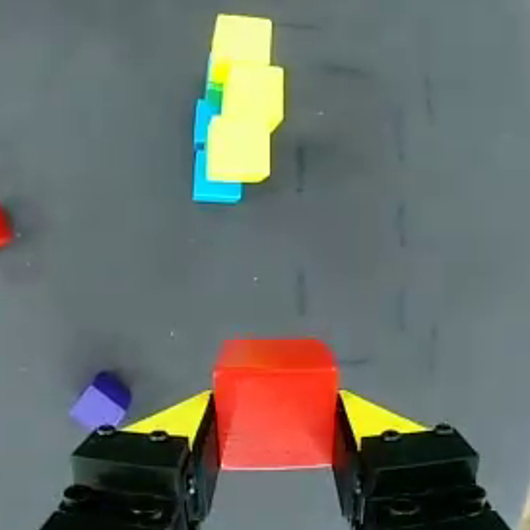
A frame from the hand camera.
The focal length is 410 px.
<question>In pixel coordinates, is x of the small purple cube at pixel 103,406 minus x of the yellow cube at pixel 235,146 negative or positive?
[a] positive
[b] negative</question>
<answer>[b]</answer>
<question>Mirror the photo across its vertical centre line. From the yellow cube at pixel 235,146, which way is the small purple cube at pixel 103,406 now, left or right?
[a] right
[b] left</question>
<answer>[a]</answer>
